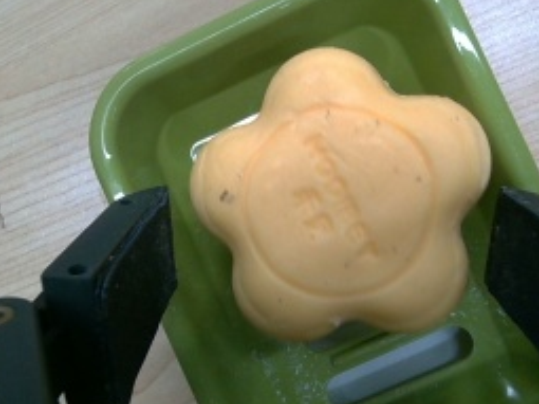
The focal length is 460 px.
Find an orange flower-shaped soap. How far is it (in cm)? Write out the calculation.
Location: (341, 195)
Edge pixels: (303, 339), (365, 63)
Span in the image = √((365 − 303)² + (339 − 63)²) = 283 px
Physical span ≈ 5.1 cm
Distance = focal length × physical span ÷ span in the image = 460 × 5.1 ÷ 283 = 8.3 cm
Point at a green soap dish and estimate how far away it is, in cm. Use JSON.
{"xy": [123, 115], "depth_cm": 11.1}
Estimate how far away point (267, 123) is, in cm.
8.3
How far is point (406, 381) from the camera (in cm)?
12.9
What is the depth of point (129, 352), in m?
0.071
